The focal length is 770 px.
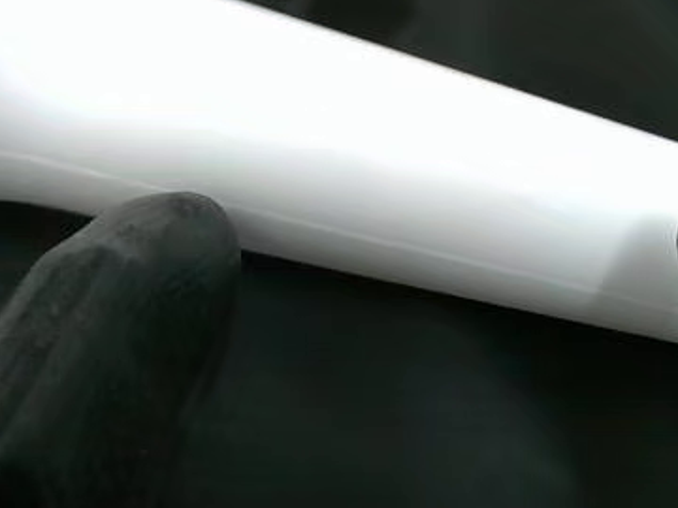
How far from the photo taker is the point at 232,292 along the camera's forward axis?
0.305ft

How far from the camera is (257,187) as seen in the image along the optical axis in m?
0.105

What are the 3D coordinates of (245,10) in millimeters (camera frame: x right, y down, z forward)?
(-14, -36, 111)

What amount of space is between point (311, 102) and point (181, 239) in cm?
3.1

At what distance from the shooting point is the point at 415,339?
0.122m

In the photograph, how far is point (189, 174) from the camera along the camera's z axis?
10.3 centimetres

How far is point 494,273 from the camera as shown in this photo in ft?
0.376

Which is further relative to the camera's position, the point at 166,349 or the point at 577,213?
the point at 577,213

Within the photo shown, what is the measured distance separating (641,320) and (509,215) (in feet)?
0.100

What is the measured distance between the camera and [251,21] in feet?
0.353

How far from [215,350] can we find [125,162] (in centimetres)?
2.8

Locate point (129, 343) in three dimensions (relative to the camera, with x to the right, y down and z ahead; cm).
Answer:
(-1.8, 0.8, 7.0)

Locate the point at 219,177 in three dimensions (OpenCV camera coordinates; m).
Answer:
(-0.016, -0.010, 0.104)

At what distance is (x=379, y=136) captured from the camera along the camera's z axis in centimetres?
10.5

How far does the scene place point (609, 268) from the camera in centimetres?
11.3

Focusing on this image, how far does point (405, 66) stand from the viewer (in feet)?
0.372

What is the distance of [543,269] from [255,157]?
0.045 m

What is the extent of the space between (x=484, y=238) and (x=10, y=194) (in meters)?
0.066
